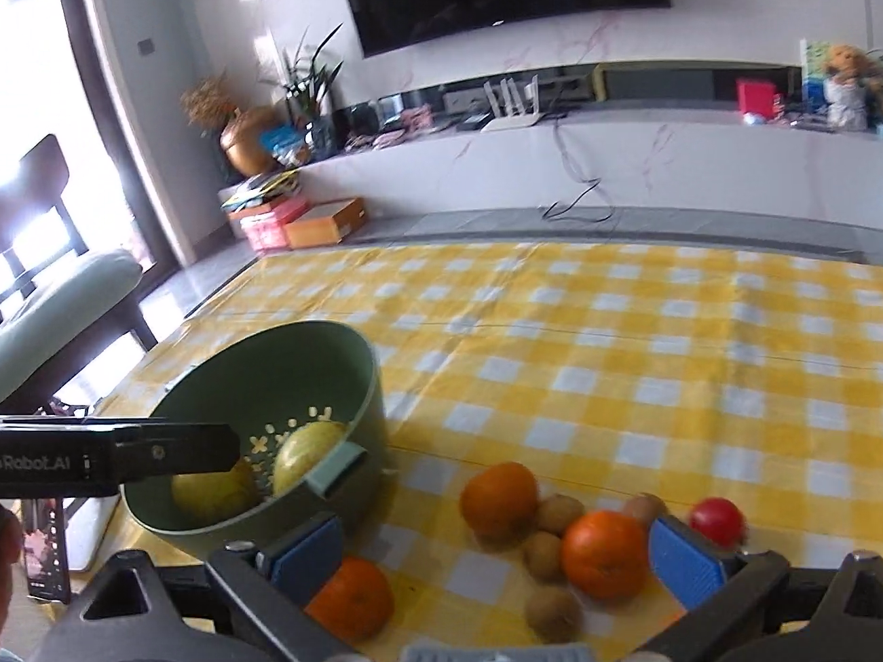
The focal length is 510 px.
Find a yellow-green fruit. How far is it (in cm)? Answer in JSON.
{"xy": [311, 443], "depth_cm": 28.1}
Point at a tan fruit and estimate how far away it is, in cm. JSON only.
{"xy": [556, 513], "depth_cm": 26.2}
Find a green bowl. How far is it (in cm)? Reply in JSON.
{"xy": [277, 378], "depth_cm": 37.8}
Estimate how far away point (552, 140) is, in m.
1.530
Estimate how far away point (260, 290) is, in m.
0.653
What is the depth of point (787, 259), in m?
0.447
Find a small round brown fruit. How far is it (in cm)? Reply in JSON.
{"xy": [552, 611], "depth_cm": 22.1}
